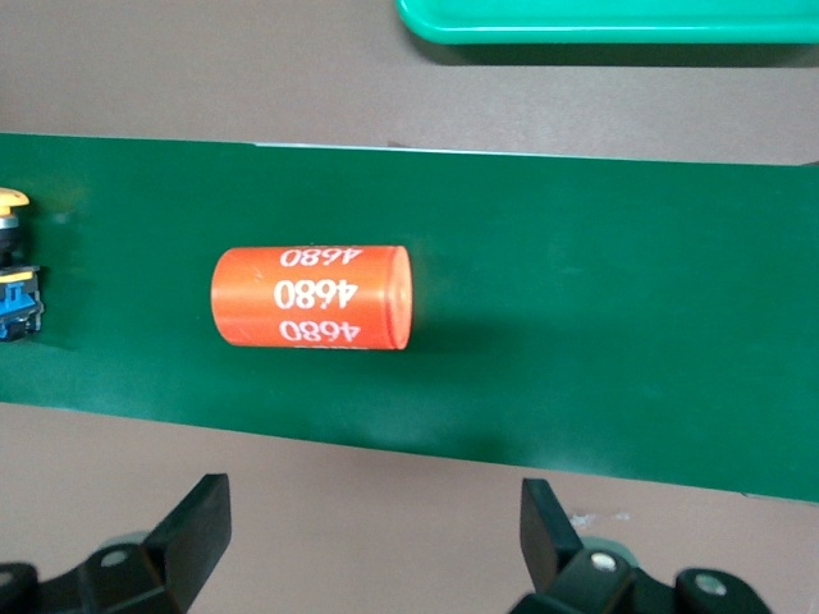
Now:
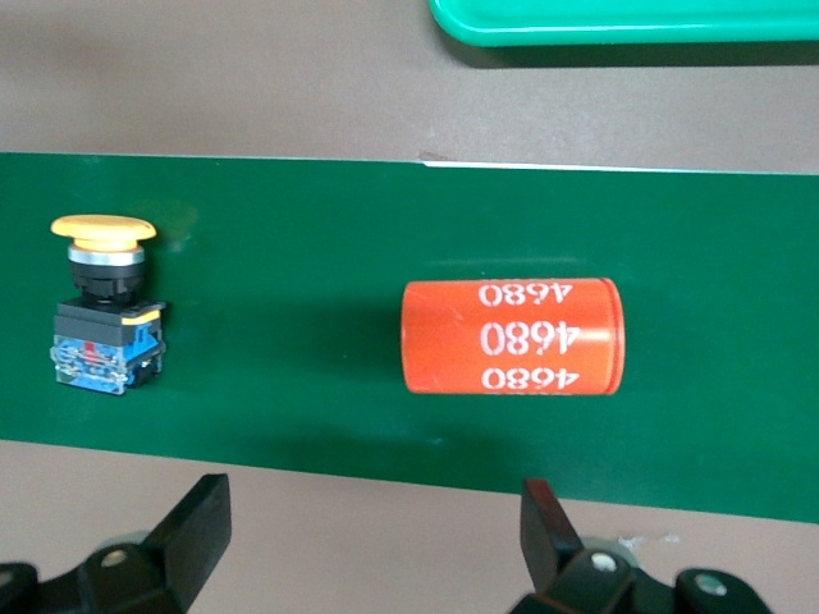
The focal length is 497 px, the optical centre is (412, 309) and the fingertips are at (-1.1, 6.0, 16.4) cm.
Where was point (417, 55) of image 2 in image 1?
[387, 52]
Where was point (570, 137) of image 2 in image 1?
[529, 131]
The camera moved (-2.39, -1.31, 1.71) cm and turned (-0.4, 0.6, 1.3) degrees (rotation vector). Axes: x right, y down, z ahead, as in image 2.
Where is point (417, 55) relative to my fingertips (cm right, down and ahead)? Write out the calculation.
Match in image 1: (387, 52)
Lens distortion: small
Corrected for the turn = (387, 52) rotated by (0.4, -0.6, -1.3) degrees = (376, 48)
Parallax in x = 376 - 417 = -41 px
Pixels from centre = 376 - 412 = -36 px
Depth = (focal length * move right - pixels from centre * move ahead) / parallax = (497 * (-2.39) - (-36) * 1.71) / (-41) = (-1187.83 - (-61.56)) / (-41) = -1126.27 / (-41) = 27.5 cm
Right of the camera = (x - centre x) * depth / focal length = (417 - 412) * 27.5 / 497 = 0.3 cm
Down from the camera = (y - centre y) * depth / focal length = (55 - 309) * 27.5 / 497 = -14.1 cm
From the fingertips = (right, down, depth) - fingertips = (0.3, -14.1, 27.5) - (-1.1, 6.0, 16.4) = (1.4, -20.1, 11.1) cm
Would closing now pinch that exact spot? no
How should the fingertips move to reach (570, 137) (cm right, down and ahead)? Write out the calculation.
Match in image 1: (529, 131)
Lens distortion: small
Corrected for the turn = (529, 131) rotated by (0.4, -0.6, -1.3) degrees = (520, 125)
Parallax in x = 520 - 570 = -50 px
Pixels from centre = 520 - 412 = 108 px
Depth = (focal length * move right - pixels from centre * move ahead) / parallax = (497 * (-2.39) - 108 * 1.71) / (-50) = (-1187.83 - 184.68) / (-50) = -1372.51 / (-50) = 27.5 cm
Right of the camera = (x - centre x) * depth / focal length = (570 - 412) * 27.5 / 497 = 8.7 cm
Down from the camera = (y - centre y) * depth / focal length = (137 - 309) * 27.5 / 497 = -9.5 cm
From the fingertips = (right, down, depth) - fingertips = (8.7, -9.5, 27.5) - (-1.1, 6.0, 16.4) = (9.8, -15.5, 11.1) cm
Would closing now pinch that exact spot? no
